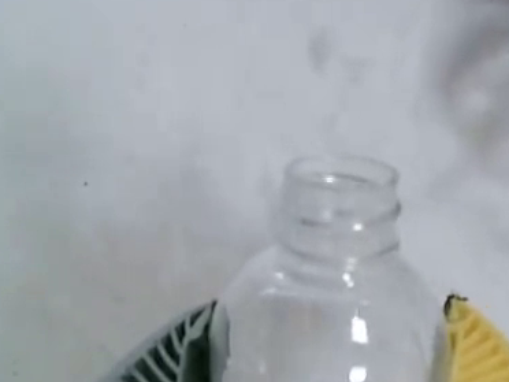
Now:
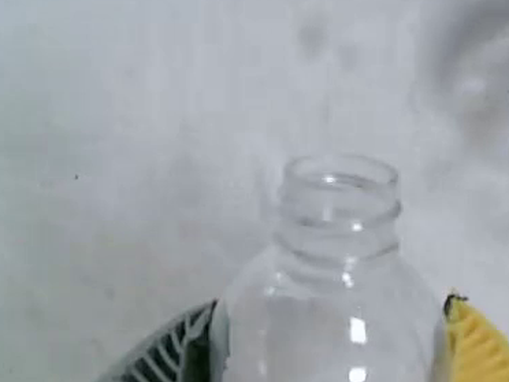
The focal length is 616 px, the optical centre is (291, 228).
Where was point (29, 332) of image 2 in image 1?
[31, 335]
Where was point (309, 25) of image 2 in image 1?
[317, 38]
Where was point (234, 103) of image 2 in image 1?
[241, 112]
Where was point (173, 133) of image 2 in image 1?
[179, 141]
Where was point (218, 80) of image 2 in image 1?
[225, 89]
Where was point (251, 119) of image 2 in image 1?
[257, 129]
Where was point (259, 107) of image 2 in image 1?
[265, 117]
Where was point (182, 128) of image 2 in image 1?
[189, 135]
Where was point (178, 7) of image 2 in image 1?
[187, 17]
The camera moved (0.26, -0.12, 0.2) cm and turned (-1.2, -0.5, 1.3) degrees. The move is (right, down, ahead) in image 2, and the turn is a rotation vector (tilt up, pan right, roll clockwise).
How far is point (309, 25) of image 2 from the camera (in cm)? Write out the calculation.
Match in image 1: (317, 38)
Lens distortion: small
With the camera's turn undone = (317, 38) rotated by (1.2, 0.5, -1.3) degrees = (318, 23)
Shift in x = 318 - 309 = 9 px, too small to triangulate
Depth ≈ 19.6 cm
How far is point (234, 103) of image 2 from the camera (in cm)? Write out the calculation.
Match in image 1: (241, 112)
Lens distortion: small
With the camera's turn undone = (241, 112) rotated by (1.2, 0.5, -1.3) degrees = (243, 100)
Shift in x = 243 - 234 = 9 px, too small to triangulate
Depth ≈ 19.6 cm
